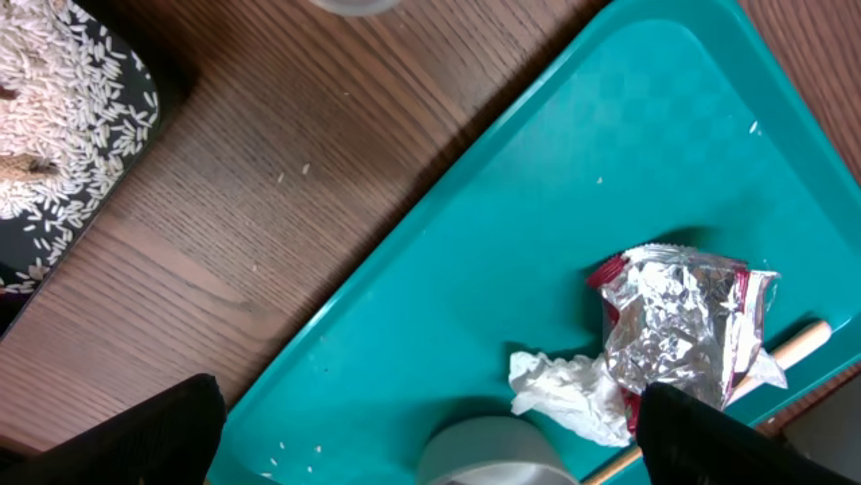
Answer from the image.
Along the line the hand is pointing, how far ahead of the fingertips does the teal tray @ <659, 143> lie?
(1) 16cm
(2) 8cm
(1)
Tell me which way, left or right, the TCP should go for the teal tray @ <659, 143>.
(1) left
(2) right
(2)
